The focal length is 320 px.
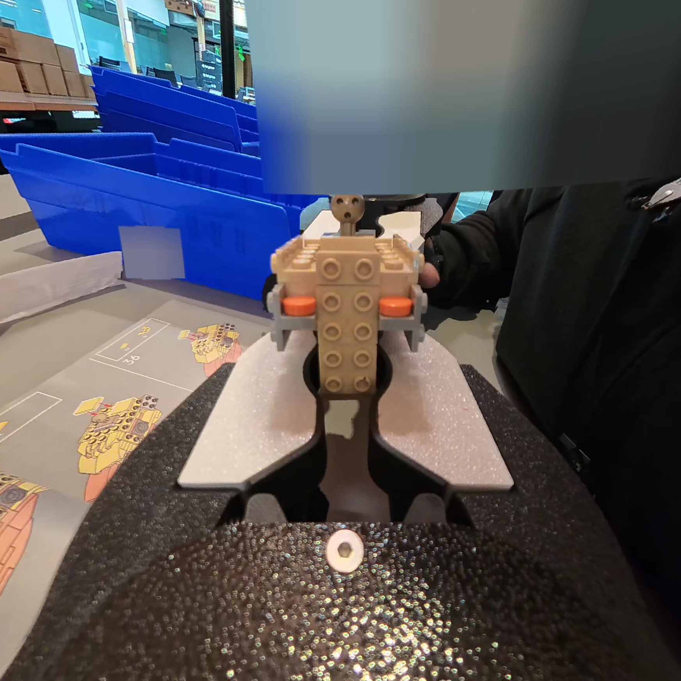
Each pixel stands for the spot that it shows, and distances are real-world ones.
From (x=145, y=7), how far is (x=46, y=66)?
15.379 feet

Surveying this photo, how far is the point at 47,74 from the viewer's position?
1902 millimetres

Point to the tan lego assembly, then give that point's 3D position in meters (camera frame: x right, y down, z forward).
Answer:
(346,286), at (0.002, -0.014, 0.077)

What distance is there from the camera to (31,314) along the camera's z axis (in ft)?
0.855

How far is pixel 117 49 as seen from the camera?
188.80 inches

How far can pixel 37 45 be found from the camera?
71.88 inches

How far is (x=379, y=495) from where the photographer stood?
0.185 m

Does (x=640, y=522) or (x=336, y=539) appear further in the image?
(x=640, y=522)

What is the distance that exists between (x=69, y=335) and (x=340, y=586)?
0.292 m

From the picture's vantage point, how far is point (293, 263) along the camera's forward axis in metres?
0.080

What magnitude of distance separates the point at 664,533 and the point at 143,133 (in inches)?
25.22

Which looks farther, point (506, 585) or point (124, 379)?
point (124, 379)

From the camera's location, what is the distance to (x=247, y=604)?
0.045 meters

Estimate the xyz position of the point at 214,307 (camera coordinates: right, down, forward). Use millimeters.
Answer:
(-121, -33, 311)

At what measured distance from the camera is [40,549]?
114mm

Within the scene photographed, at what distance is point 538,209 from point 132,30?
7227 mm

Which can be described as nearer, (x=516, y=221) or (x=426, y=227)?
(x=426, y=227)

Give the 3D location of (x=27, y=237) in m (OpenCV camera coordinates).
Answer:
(-0.346, -0.115, 0.360)
